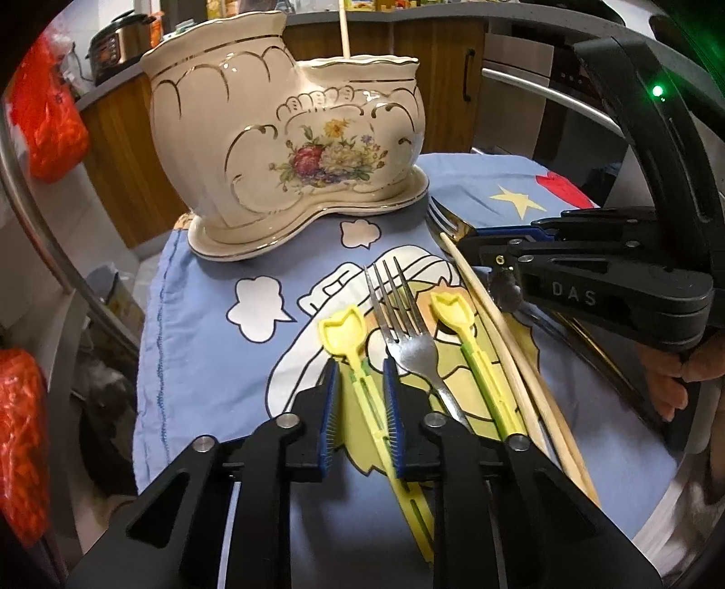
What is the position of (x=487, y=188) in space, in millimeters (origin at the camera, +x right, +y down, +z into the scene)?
(117, -105, 230)

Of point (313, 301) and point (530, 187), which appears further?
point (530, 187)

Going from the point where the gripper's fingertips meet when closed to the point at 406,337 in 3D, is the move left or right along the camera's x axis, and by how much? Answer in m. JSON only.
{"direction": "right", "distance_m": 0.022}

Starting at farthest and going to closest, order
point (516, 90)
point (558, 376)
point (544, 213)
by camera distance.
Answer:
point (516, 90) > point (544, 213) > point (558, 376)

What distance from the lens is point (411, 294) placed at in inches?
6.15

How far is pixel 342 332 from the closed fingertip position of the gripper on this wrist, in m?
0.024

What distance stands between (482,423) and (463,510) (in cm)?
7.6

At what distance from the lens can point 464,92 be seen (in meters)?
0.530

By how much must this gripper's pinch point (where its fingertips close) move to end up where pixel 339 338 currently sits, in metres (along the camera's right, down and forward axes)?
(-0.012, -0.015, 0.009)

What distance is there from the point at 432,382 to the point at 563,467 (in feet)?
0.265

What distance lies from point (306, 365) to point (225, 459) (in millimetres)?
72

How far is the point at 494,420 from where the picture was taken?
11.0 centimetres

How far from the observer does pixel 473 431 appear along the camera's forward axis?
0.354ft

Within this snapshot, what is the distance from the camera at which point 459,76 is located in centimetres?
51.5

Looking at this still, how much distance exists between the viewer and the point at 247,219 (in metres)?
0.146

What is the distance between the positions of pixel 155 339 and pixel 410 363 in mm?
148

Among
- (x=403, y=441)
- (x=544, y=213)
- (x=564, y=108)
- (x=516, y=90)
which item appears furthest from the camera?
(x=516, y=90)

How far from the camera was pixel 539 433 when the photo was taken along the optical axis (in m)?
0.099

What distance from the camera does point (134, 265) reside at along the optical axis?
898mm

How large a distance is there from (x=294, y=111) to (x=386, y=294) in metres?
0.112

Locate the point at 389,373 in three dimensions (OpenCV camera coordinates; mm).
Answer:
(11, 30, 112)

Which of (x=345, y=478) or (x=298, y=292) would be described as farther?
(x=298, y=292)

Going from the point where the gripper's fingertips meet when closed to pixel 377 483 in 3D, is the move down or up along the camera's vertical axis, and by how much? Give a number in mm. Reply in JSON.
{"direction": "down", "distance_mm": 40}

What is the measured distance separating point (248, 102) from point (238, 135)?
1.7cm

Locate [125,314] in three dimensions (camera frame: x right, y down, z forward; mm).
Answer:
(-608, 37, 521)

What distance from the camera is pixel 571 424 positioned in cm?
10.3

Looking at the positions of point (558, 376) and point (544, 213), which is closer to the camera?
point (558, 376)
